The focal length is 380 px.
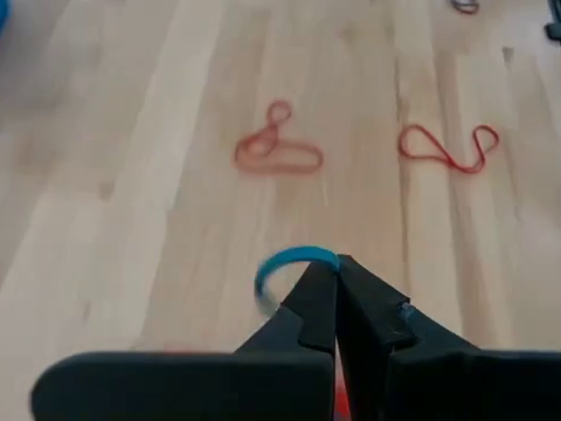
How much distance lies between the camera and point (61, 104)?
0.315 meters

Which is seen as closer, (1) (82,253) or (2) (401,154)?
(1) (82,253)

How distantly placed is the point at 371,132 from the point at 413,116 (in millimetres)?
55

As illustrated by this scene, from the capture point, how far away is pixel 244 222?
11.60 inches

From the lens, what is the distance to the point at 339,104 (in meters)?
0.363

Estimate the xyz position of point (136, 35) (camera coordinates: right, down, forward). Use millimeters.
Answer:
(-134, -163, 360)

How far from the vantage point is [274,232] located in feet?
0.968

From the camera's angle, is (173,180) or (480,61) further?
(480,61)

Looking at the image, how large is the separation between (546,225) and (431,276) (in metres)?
0.139

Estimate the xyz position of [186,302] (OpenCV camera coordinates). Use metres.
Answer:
(-0.064, 0.063, 0.262)

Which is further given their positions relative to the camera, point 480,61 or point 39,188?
point 480,61

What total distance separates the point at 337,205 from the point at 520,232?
17.4 cm

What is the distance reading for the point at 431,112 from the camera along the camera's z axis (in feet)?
1.245

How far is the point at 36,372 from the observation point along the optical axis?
23.1 cm

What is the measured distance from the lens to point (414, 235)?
31.4 cm

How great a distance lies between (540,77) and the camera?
1.426 ft

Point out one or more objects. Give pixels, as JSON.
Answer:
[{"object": "blue rubber band", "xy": [289, 257]}]

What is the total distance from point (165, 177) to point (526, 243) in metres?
0.318
